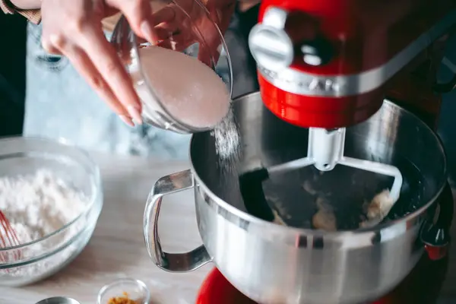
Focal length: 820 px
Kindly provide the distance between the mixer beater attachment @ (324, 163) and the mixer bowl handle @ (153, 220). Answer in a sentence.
From the mixer beater attachment @ (324, 163) to the mixer bowl handle @ (153, 220) it is 15 cm.
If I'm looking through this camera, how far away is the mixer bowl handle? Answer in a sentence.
By my estimate, the mixer bowl handle is 70 cm from the camera.
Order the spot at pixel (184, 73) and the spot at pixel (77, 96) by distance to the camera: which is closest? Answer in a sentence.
Looking at the spot at pixel (184, 73) and the spot at pixel (77, 96), what sits nearer the lens is the spot at pixel (184, 73).
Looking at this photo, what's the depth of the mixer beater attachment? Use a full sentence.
The distance from the camera to the mixer beater attachment comes out to 67 cm.
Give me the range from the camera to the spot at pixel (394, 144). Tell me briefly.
The spot at pixel (394, 144) sits 75 cm from the camera.
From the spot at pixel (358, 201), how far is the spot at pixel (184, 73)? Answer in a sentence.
The real-world distance between the spot at pixel (358, 201) and the spot at pixel (184, 73) is approximately 21 cm.
